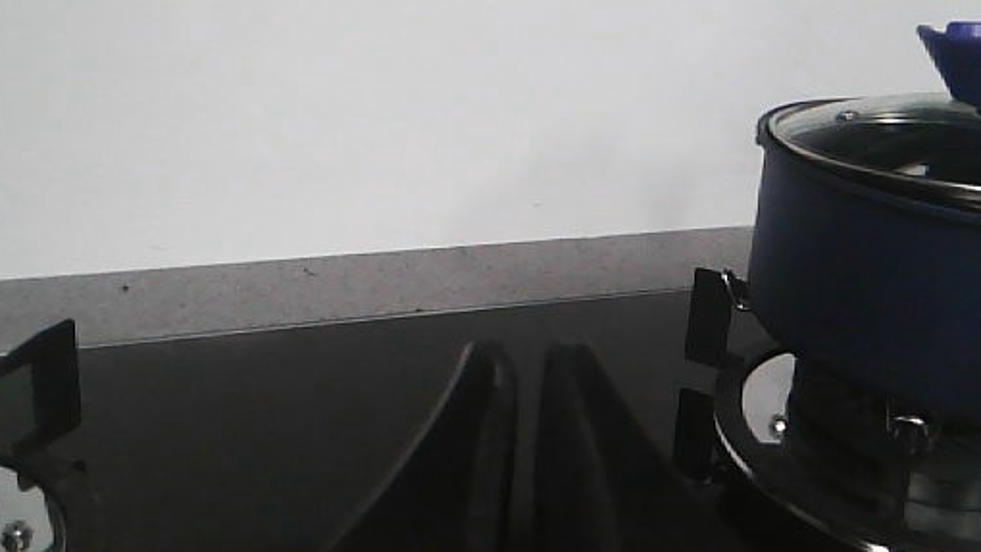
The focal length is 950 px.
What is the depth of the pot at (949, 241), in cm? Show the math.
Physical size ~ 14.3 cm
Edge pixels: (946, 31), (946, 418)
Size in pixels = 418 - 31 = 387 px
Distance = focal length * physical size / size in pixels = 950 * 14.3 / 387 = 35.1 cm
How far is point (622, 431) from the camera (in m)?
0.089
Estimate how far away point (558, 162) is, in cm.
64.1
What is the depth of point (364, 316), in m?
0.533
